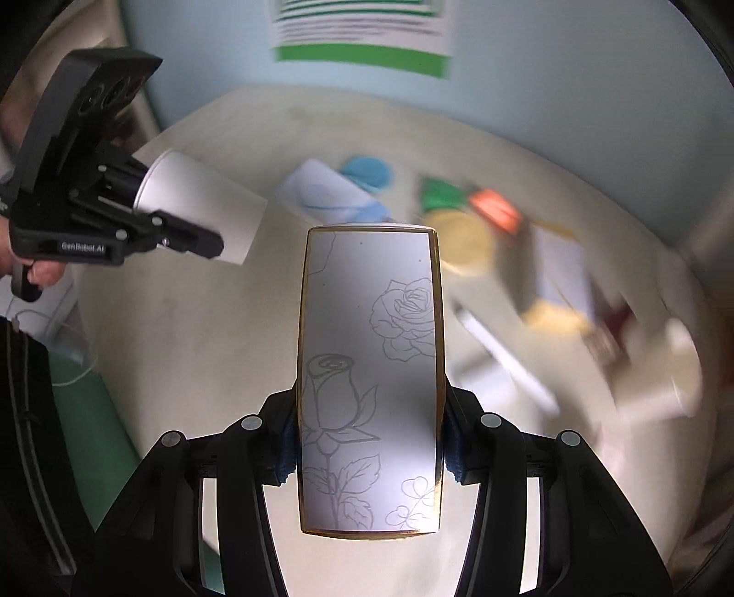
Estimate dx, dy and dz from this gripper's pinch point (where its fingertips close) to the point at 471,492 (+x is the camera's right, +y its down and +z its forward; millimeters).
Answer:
(75, 109, 37)

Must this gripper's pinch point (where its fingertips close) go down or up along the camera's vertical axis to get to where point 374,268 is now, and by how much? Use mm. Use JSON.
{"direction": "up", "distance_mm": 47}

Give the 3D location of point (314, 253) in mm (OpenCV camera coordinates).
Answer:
(-21, -17, 104)

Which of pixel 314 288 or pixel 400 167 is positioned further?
pixel 400 167

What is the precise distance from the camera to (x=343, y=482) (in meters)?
0.07

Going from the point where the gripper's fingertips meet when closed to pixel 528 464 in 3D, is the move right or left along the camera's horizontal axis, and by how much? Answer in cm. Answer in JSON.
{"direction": "right", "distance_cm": 4.6}

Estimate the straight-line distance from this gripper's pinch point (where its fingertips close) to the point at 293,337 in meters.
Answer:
0.12

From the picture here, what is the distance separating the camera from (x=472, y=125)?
43.6 cm

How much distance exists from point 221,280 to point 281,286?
71 millimetres

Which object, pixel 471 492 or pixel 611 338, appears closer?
pixel 471 492

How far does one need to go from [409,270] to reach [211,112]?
2.571ft

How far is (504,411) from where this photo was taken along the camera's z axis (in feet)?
0.65

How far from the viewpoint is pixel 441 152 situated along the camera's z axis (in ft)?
1.24

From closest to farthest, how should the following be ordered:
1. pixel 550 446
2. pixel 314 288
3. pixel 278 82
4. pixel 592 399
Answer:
1. pixel 550 446
2. pixel 314 288
3. pixel 592 399
4. pixel 278 82

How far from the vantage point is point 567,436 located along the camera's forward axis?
0.06 m

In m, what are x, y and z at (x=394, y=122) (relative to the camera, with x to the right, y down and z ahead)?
(0.043, -0.313, 0.430)

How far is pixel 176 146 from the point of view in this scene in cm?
44.9

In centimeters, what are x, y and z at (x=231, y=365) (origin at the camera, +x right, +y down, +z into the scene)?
(-12.1, 5.8, 22.0)

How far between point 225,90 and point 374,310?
1.10 m

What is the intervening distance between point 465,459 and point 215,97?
1236 millimetres

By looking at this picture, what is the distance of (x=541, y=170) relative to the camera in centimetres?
37.0

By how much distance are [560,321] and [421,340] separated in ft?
0.68

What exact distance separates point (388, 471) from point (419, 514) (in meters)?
0.02

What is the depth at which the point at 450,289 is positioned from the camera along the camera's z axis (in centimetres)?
25.6

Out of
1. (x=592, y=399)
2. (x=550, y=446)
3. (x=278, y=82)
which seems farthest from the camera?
(x=278, y=82)

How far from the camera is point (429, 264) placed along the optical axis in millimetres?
103

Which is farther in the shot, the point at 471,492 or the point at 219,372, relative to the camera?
the point at 219,372
